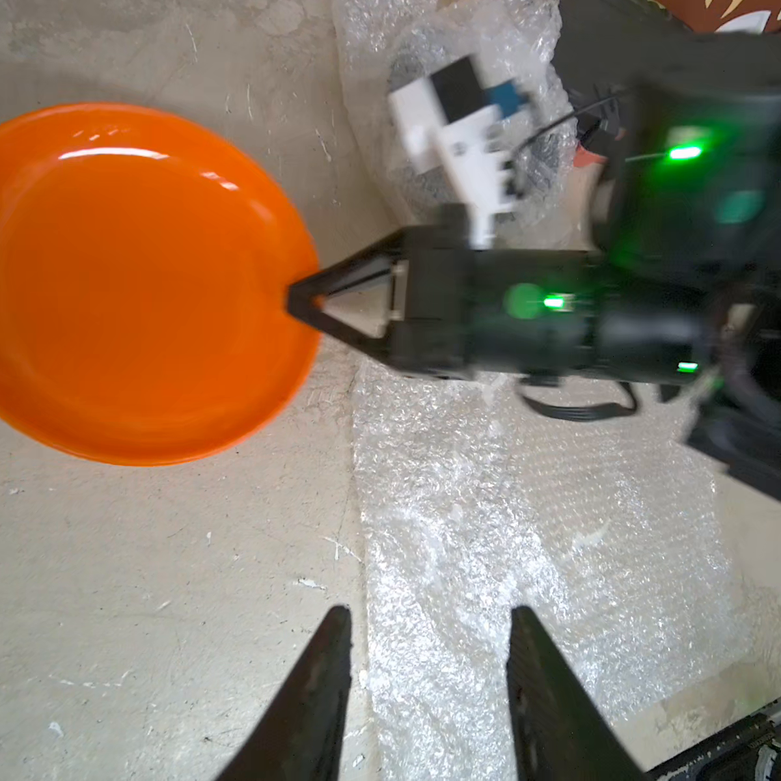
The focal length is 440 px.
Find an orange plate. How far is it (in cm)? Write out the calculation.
Pixel: (114, 248)
Edges: (117, 105), (117, 463)
Span in pixels = 463 − 105 = 358 px
True span ≈ 18.2 cm
Depth = focal length × true span ÷ span in pixels = 440 × 18.2 ÷ 358 = 22.4 cm
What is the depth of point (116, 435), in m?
0.235
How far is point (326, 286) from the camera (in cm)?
22.9
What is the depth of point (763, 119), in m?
0.125
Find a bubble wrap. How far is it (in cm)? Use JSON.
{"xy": [517, 508], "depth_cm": 36.0}
